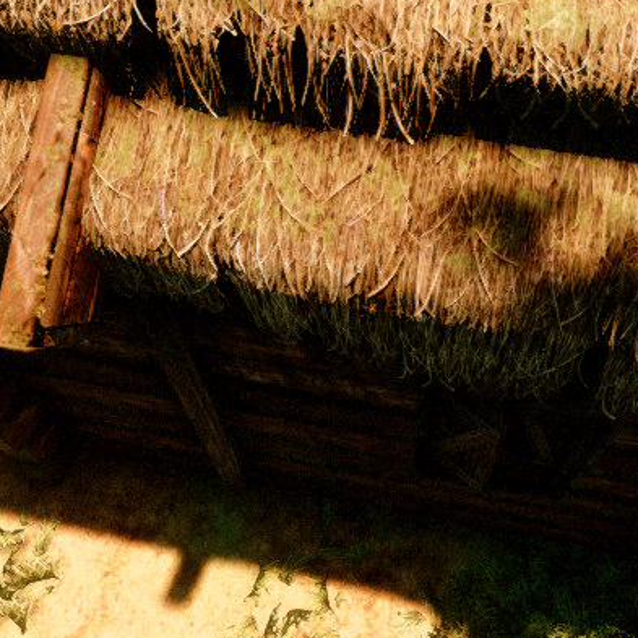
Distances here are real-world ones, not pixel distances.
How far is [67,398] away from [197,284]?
2.92 meters

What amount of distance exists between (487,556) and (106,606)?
3.08 m

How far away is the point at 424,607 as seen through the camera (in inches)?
170

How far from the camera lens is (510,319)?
179 centimetres

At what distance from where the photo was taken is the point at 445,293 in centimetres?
179

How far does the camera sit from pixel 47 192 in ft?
6.43

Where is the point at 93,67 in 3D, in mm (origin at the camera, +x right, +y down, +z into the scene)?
(-808, -928, 1946)

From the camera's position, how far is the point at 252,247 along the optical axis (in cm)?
192

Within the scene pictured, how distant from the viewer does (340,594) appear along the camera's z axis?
4.44m

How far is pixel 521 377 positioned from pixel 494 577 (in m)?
3.05

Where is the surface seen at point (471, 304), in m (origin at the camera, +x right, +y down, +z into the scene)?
(0.55, -0.06, 1.79)

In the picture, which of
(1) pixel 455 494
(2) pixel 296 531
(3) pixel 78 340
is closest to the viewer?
(3) pixel 78 340

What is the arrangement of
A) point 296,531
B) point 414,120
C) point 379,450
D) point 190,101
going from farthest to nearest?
1. point 296,531
2. point 379,450
3. point 190,101
4. point 414,120

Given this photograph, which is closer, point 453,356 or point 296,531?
point 453,356

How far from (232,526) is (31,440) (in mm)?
1796

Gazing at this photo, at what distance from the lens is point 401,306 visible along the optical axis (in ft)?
6.16

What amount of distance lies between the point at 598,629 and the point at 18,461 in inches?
196

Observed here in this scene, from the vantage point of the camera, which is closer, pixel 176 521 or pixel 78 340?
pixel 78 340

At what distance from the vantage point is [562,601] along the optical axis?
422cm

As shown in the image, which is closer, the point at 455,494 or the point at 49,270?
the point at 49,270

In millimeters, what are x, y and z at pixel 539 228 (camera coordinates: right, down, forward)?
(772, -319, 1696)

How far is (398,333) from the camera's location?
201cm

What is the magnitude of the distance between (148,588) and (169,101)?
4043mm
